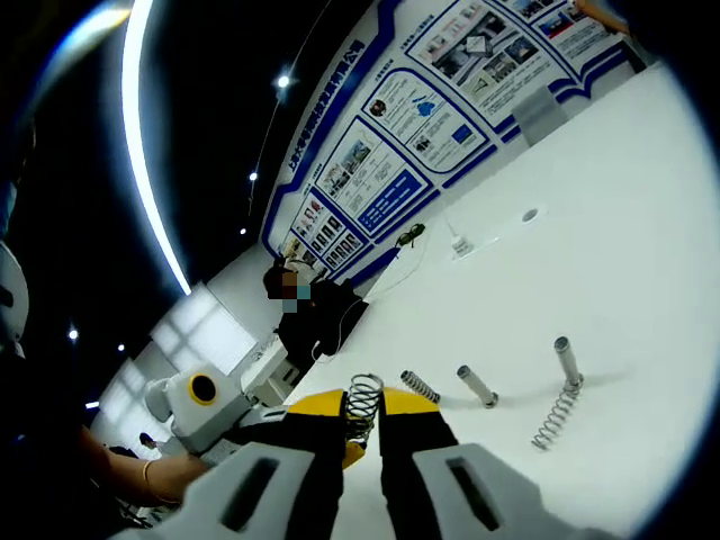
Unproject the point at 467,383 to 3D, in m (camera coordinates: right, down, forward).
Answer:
(0.087, 0.088, 0.171)

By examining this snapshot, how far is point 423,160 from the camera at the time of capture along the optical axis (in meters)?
2.039

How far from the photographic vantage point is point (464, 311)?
1.129 feet

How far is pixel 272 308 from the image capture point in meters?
4.519

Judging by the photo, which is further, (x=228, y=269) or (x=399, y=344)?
(x=228, y=269)

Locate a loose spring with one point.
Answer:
(555, 414)

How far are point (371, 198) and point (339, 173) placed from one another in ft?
1.656

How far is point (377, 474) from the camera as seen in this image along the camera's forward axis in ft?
0.646

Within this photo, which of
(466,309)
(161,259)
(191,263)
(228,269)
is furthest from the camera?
(228,269)

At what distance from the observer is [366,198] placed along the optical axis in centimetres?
270.5

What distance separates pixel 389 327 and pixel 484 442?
0.382 meters

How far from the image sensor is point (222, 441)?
0.128 meters

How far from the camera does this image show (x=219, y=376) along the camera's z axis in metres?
0.165

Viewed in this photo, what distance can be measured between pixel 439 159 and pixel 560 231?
2034 millimetres

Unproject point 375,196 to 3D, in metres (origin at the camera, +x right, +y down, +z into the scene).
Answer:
(0.128, -0.948, 2.621)

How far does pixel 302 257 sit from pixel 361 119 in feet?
9.208

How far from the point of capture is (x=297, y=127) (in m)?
2.417

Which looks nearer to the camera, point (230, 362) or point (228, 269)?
point (230, 362)
